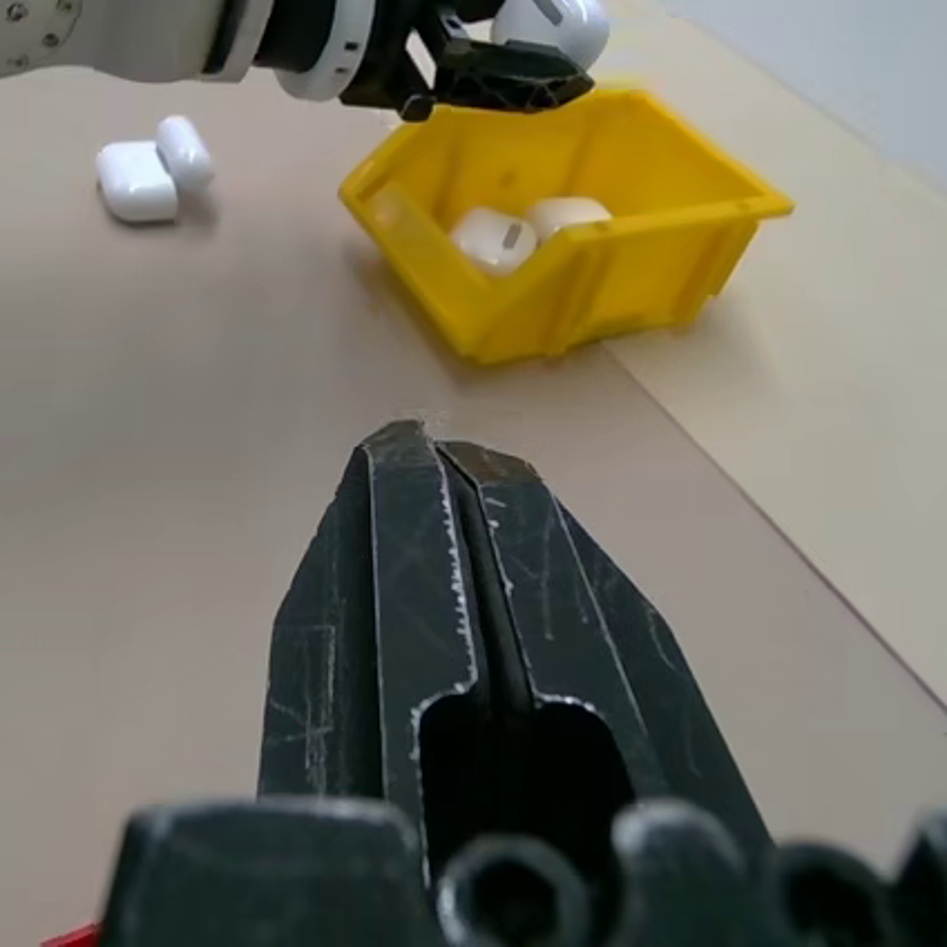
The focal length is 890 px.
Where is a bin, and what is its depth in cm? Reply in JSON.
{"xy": [604, 278], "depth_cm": 35.9}
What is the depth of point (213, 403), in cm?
34.3
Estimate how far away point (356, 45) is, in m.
0.314
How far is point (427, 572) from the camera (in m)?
0.066
